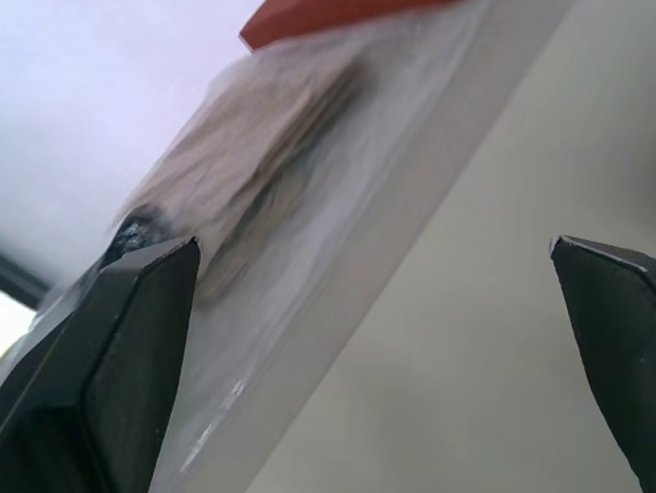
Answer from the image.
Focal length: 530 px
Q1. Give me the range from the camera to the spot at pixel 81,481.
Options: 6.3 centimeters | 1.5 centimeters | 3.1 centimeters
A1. 6.3 centimeters

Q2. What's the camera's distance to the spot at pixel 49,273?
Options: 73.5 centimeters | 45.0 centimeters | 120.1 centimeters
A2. 73.5 centimeters

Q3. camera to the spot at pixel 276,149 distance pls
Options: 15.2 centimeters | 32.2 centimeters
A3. 32.2 centimeters

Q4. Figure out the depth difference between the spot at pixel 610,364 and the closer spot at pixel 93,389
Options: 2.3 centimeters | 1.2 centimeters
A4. 2.3 centimeters

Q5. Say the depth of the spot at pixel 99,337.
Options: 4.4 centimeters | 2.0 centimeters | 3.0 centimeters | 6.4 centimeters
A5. 6.4 centimeters

